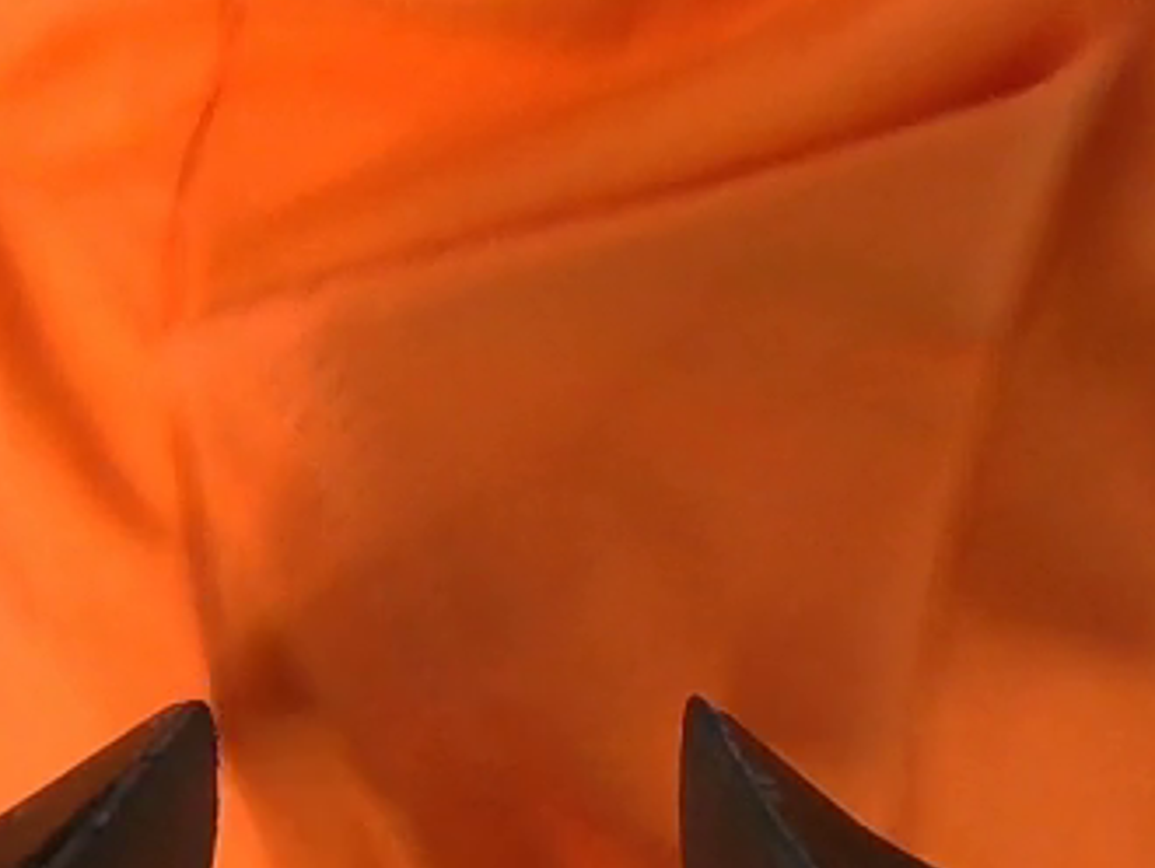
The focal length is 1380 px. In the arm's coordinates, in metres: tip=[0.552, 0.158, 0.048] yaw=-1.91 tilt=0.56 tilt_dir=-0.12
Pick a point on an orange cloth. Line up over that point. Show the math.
Orange cloth: pixel (442, 250)
Going straight down, the gripper lands at: (461, 685)
Error right in the picture ≈ -0.002 m
Error up in the picture ≈ 0.049 m
Picture right, in the arm's axes = (cos(yaw), sin(yaw)) = (cos(-1.91), sin(-1.91)) = (-0.333, -0.943)
Picture up, in the arm's axes = (-sin(yaw), cos(yaw)) = (0.943, -0.333)
Move = error right × picture right + error up × picture up = -0.002 × (-0.333, -0.943) + 0.049 × (0.943, -0.333) = (0.047, -0.014) m
Goal = tip + move = (0.552, 0.158) + (0.047, -0.014) = (0.599, 0.144) m
Distance to move = √(0.047² + (-0.014)²) = 0.049 m
Lined up to begin with (within 0.02 m)? 0.049 ≥ 0.02, so no
